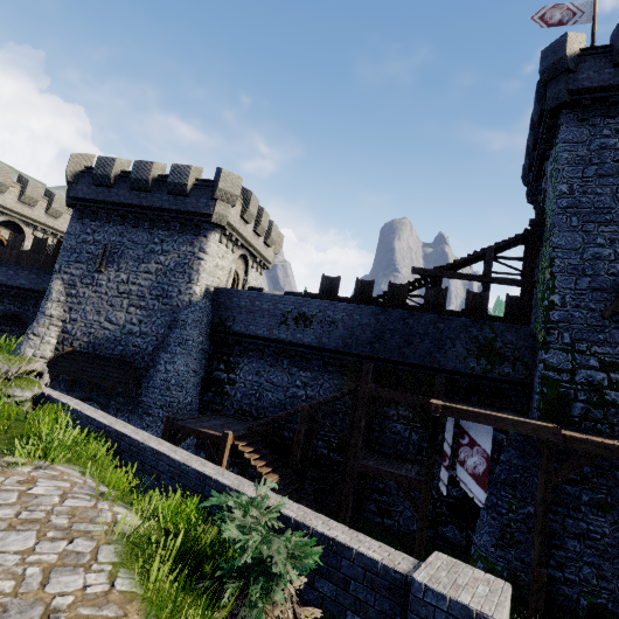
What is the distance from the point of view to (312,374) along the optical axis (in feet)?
68.0

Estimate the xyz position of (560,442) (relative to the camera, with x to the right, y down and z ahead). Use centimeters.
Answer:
(787, 414, 1157)

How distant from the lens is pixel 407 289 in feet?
66.0

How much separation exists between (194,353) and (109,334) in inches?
212

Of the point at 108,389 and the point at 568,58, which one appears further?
the point at 108,389

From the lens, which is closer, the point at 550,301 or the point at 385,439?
the point at 550,301

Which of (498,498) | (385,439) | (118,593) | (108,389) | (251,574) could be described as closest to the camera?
(118,593)

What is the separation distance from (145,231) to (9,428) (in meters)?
17.0

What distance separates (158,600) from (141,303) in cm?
2082

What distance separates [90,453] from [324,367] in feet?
46.0

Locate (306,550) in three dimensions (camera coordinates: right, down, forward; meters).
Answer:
(-0.02, 2.78, 4.48)

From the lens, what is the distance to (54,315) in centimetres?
2306

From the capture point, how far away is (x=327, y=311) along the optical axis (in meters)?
20.5

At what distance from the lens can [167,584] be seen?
12.8 ft

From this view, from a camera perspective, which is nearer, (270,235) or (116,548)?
(116,548)

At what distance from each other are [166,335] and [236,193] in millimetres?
9184

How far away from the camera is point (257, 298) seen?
22194 mm

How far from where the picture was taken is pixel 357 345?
19.6m

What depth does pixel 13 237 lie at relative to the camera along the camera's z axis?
27.9 metres

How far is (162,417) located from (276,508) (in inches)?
684

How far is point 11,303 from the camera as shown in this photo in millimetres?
27694

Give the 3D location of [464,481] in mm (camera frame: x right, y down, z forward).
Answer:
(5325, 5883, 12877)

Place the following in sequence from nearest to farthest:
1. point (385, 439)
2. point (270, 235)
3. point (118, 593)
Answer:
point (118, 593)
point (385, 439)
point (270, 235)
